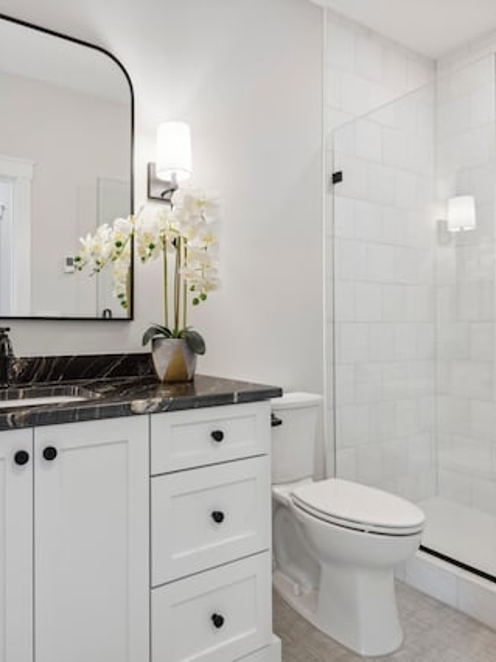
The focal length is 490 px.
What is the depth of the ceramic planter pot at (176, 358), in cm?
171.9
